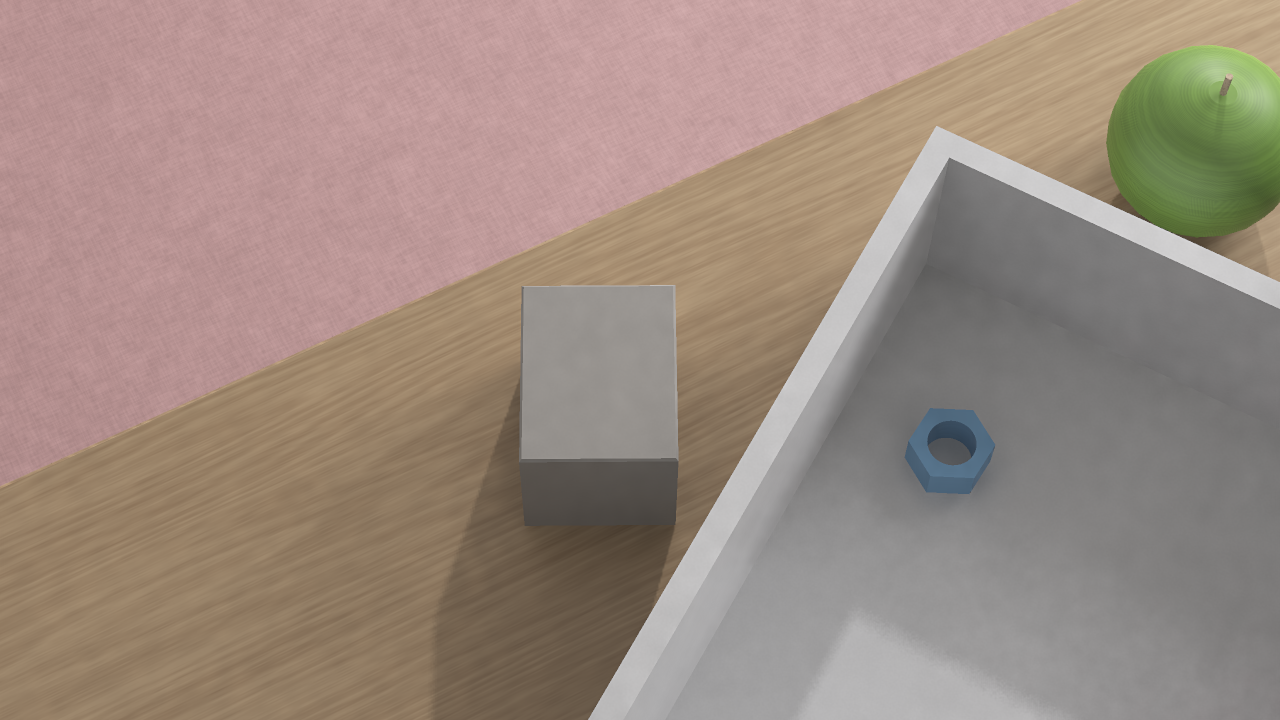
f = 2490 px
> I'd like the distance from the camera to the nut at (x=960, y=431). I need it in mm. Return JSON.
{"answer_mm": 857}
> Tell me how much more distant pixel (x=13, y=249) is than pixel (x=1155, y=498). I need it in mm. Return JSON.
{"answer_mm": 1123}
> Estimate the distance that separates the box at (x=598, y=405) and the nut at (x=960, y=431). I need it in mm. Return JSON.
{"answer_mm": 132}
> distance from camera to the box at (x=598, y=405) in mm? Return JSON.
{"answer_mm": 813}
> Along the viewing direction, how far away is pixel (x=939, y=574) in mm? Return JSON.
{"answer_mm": 840}
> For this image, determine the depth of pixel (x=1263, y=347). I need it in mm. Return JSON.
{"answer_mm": 829}
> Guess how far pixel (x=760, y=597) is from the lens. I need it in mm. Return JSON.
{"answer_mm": 836}
